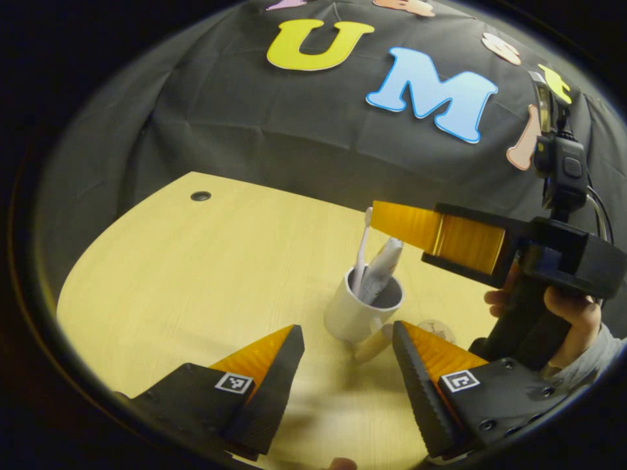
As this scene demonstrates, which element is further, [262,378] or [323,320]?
[323,320]

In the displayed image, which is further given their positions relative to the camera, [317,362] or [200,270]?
[200,270]

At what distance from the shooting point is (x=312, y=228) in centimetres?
51.4

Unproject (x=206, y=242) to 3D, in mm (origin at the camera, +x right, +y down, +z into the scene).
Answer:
(-214, 15, 376)

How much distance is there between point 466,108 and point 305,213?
0.633 m

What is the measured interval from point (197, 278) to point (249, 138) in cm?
51.3

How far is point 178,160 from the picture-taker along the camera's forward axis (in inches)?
25.75

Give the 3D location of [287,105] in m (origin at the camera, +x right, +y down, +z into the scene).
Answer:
(-0.098, -0.438, 0.512)

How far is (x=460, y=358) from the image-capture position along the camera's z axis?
0.240 ft

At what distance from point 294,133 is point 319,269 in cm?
46.0

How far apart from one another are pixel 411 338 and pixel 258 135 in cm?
68.2

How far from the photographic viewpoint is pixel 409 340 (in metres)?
0.107

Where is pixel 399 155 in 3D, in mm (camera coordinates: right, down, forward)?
(250, -277, 551)

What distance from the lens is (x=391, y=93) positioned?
0.443 meters

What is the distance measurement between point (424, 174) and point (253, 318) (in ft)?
2.078

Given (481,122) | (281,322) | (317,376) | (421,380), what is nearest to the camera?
(421,380)

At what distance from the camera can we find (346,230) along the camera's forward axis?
1.791ft

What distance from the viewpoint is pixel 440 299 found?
382 mm

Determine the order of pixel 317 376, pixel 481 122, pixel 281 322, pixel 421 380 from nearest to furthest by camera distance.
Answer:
pixel 421 380, pixel 317 376, pixel 281 322, pixel 481 122

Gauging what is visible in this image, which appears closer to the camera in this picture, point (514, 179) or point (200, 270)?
point (200, 270)

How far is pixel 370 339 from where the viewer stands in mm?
206

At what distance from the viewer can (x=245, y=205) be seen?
0.527 metres

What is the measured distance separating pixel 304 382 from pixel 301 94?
73.4 centimetres
